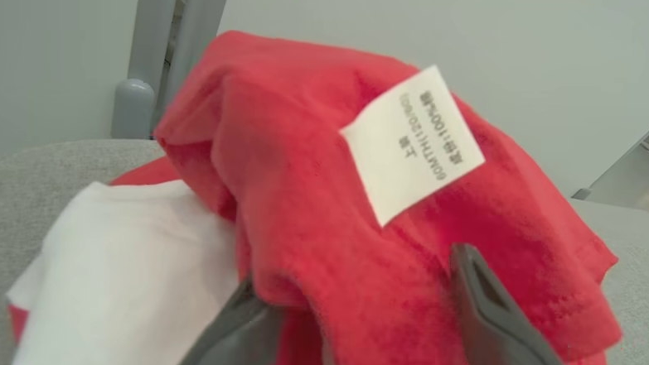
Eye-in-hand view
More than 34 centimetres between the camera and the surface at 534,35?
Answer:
Yes
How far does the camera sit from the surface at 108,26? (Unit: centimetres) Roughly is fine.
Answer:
Somewhere near 45 centimetres.
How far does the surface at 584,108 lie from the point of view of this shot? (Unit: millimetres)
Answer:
Its depth is about 740 millimetres.
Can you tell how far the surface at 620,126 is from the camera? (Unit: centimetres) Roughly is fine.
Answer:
81 centimetres, roughly.
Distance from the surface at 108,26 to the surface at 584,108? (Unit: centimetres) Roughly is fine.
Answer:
About 75 centimetres, straight-line.
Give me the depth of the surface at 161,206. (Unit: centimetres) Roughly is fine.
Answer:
15 centimetres from the camera.
